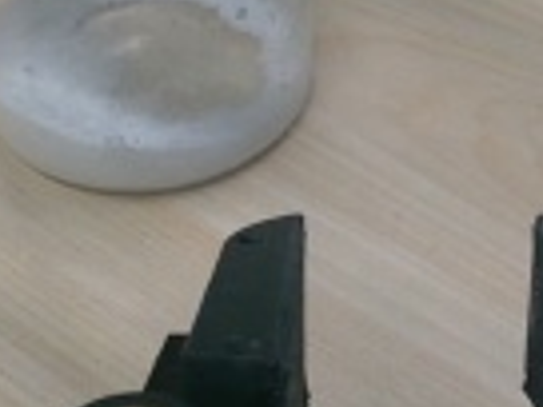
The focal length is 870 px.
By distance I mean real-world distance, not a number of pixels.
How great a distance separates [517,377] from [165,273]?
0.074 meters

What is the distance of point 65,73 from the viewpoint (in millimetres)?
171

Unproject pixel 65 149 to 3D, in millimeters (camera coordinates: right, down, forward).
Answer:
(-43, -11, 188)

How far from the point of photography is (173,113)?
0.589 ft

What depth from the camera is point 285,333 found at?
77 mm

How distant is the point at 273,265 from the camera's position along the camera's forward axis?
0.089 m

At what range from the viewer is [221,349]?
0.073m

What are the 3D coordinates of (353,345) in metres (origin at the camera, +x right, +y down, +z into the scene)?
(0.016, 0.028, 0.169)

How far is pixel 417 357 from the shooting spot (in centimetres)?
16.7

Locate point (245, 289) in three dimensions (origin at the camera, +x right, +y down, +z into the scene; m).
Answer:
(-0.002, 0.008, 0.084)

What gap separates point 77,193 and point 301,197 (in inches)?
1.94

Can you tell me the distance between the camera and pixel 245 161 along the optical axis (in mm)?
197

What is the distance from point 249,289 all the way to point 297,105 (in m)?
0.125

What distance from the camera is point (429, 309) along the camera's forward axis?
0.569 ft

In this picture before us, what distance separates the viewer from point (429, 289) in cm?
17.7
